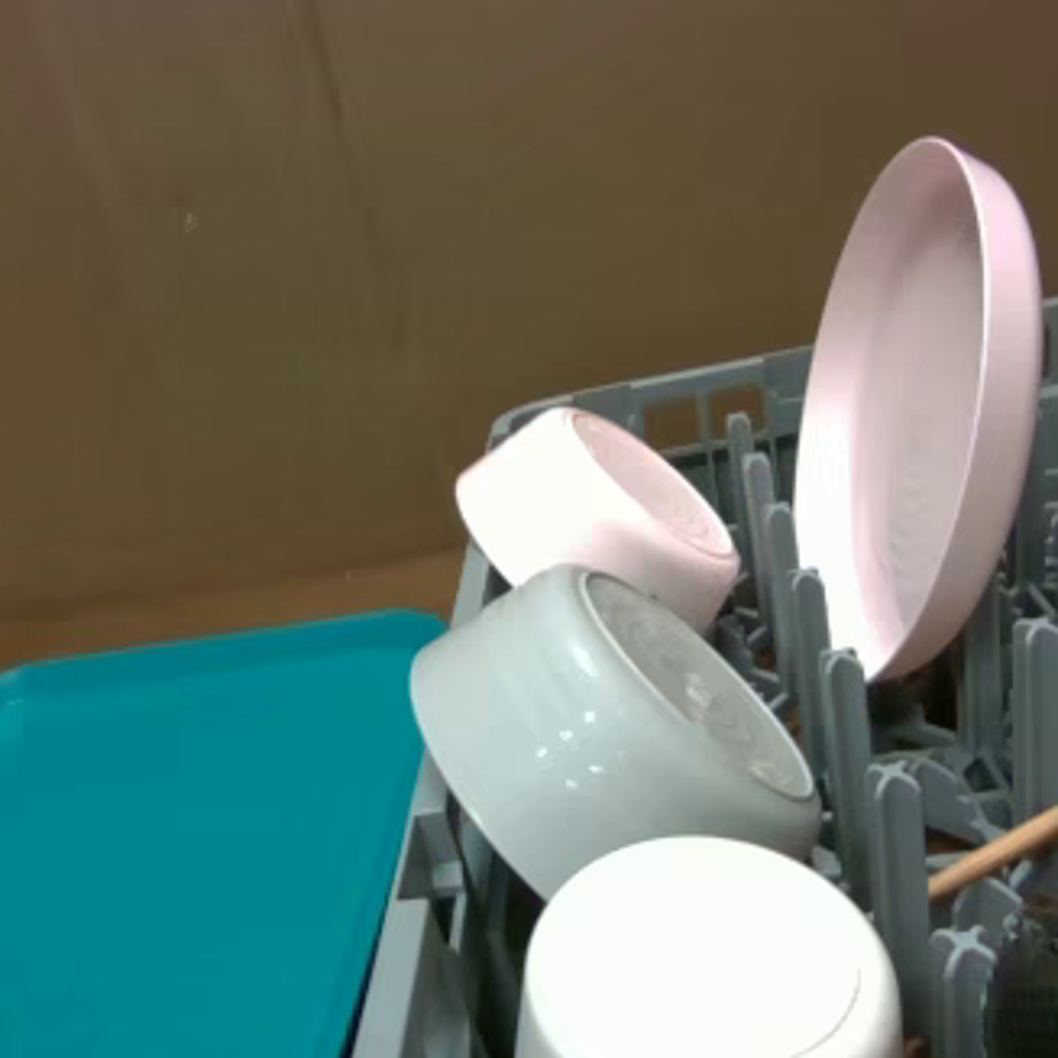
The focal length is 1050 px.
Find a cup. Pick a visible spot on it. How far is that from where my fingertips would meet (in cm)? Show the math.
Where the fingertips would meet: at (477, 963), depth ≈ 9.5 cm
Cup: at (700, 1004), depth ≈ 15.0 cm
Forward = object depth - fingertip depth = 15.0 - 9.5 = 5.5 cm
Right of the fingertips ≈ 3.2 cm
Down from the fingertips ≈ 2.6 cm
Distance = sqrt(forward^2 + right^2 + down^2) = sqrt(5.5^2 + 3.2^2 + 2.6^2) = 6.9 cm
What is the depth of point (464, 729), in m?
0.252
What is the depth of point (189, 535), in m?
0.685
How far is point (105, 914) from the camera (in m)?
0.407
